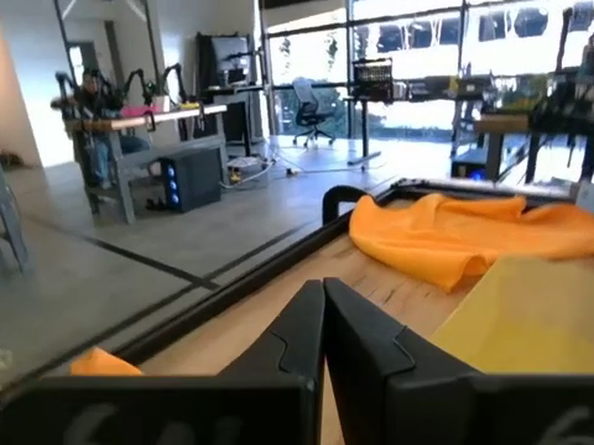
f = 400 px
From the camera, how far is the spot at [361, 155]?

approx. 4.90 m

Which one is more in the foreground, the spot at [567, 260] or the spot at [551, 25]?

the spot at [567, 260]

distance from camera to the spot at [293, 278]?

approx. 0.52 m

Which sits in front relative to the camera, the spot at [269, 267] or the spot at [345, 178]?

the spot at [269, 267]

